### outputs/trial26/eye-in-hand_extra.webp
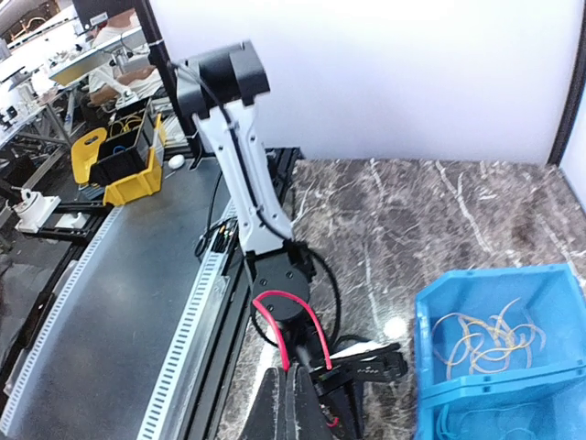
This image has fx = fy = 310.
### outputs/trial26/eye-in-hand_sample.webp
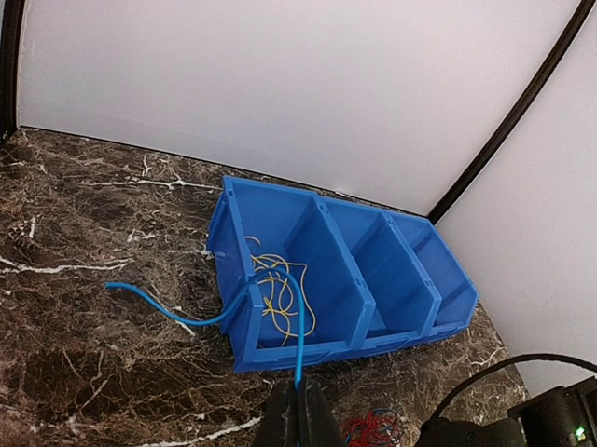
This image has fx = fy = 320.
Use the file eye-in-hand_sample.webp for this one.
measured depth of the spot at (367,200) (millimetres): 889
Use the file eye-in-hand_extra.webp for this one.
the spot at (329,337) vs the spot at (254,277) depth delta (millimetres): 65
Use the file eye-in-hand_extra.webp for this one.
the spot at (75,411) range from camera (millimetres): 408
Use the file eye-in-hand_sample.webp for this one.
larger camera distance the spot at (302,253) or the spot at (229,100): spot at (229,100)
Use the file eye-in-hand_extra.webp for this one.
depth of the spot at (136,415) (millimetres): 401
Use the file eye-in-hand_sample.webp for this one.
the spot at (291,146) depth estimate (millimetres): 705
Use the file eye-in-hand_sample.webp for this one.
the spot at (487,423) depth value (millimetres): 435
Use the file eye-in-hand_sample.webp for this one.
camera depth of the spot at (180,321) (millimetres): 362
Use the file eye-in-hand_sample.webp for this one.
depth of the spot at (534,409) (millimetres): 170
